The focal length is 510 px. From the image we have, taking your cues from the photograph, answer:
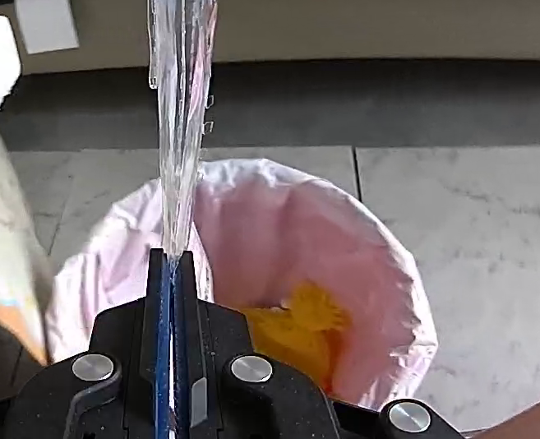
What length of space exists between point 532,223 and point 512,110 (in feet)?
0.781

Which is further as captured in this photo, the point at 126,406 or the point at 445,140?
the point at 445,140

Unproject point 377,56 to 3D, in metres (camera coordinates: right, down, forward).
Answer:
(0.165, -0.233, 0.711)

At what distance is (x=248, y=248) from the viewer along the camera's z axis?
46.9 cm

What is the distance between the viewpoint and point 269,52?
69.8 cm

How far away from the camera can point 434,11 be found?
64.0 cm

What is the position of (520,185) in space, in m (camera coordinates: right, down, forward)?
(0.401, -0.039, 0.736)

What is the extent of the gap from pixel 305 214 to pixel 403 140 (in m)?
0.428

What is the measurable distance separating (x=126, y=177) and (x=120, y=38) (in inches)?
8.50

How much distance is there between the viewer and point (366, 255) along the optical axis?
394 mm

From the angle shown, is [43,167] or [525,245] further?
[43,167]

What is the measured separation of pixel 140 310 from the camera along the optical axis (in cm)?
9.8

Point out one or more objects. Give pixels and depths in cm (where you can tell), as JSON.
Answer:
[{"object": "thin transparent plastic wrapper", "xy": [182, 45]}, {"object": "pink plastic bag", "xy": [361, 242], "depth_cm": 39.6}]

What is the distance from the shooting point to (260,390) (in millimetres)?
79

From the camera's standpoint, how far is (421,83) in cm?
86.7

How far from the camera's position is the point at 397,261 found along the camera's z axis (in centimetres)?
36.2

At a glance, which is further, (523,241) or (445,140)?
(445,140)

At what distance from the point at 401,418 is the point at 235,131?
2.482 feet
